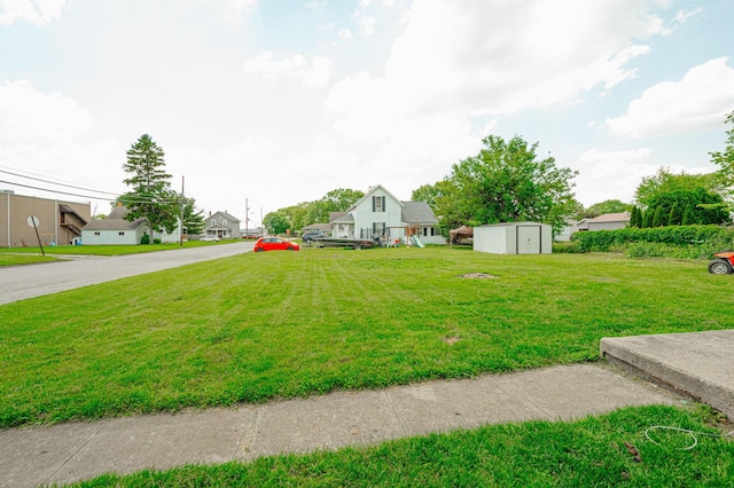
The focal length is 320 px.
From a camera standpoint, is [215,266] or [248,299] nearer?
[248,299]

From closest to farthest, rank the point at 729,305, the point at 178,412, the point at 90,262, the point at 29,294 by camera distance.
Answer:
1. the point at 178,412
2. the point at 729,305
3. the point at 29,294
4. the point at 90,262

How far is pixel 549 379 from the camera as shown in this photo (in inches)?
120

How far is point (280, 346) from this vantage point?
3.88 meters

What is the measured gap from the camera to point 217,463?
77.6 inches

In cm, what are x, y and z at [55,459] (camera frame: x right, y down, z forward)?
(-205, 142, 208)

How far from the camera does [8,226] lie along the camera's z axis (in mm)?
35875

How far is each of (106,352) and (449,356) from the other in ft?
13.3

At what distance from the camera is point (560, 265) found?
39.1 ft

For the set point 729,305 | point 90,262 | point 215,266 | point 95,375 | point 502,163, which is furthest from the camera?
point 502,163

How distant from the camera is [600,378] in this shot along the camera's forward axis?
10.0ft

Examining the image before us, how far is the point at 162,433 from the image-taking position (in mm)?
2336

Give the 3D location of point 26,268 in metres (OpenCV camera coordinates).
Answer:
(-15.00, 1.09, 13.94)

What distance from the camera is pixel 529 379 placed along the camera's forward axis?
120 inches

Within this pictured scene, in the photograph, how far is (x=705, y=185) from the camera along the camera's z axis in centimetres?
3900

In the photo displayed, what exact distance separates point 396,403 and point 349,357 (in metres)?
0.95

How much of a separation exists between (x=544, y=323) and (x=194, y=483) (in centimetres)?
456

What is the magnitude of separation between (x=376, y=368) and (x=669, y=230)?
21.1m

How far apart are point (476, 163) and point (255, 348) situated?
25750mm

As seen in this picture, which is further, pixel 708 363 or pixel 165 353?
pixel 165 353

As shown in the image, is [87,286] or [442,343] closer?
[442,343]

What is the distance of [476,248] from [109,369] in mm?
23720

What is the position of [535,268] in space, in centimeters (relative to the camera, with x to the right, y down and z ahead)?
(565, 83, 1062)
